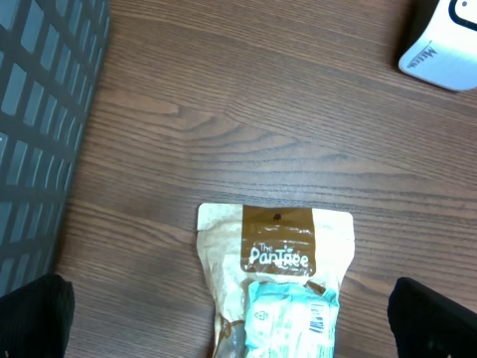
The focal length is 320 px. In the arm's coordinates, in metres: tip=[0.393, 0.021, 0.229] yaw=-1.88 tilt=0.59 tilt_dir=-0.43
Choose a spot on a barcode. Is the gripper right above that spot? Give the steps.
Barcode: at (317, 323)
Where the gripper would land: (206, 243)
Error right in the picture ≈ 0.093 m
Error up in the picture ≈ -0.064 m
Picture right, in the arm's axes = (cos(yaw), sin(yaw)) = (cos(-1.88), sin(-1.88)) = (-0.304, -0.953)
Picture up, in the arm's axes = (-sin(yaw), cos(yaw)) = (0.953, -0.304)
Move = error right · picture right + error up · picture up = 0.093 · (-0.304, -0.953) + (-0.064) · (0.953, -0.304) = (-0.089, -0.069) m
Target = tip + move = (0.393, 0.021) + (-0.089, -0.069) = (0.304, -0.048) m
Length of the move = √((-0.089)² + (-0.069)²) = 0.113 m
Lined up (within 0.02 m)? 0.113 ≥ 0.02, so no
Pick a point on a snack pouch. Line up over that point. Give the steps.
Snack pouch: at (275, 253)
Where the gripper would land: (206, 243)
Error right in the picture ≈ 0.063 m
Error up in the picture ≈ -0.008 m
Picture right, in the arm's axes = (cos(yaw), sin(yaw)) = (cos(-1.88), sin(-1.88)) = (-0.304, -0.953)
Picture up, in the arm's axes = (-sin(yaw), cos(yaw)) = (0.953, -0.304)
Move = error right · picture right + error up · picture up = 0.063 · (-0.304, -0.953) + (-0.008) · (0.953, -0.304) = (-0.027, -0.058) m
Target = tip + move = (0.393, 0.021) + (-0.027, -0.058) = (0.366, -0.037) m
Length of the move = √((-0.027)² + (-0.058)²) = 0.064 m
Lined up before moving (within 0.02 m)? 0.064 ≥ 0.02, so no
